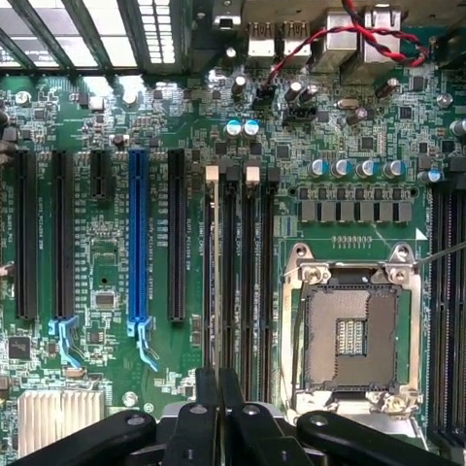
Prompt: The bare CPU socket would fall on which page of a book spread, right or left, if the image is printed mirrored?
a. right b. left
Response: b

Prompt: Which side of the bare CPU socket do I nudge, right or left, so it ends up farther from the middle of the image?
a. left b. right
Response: a

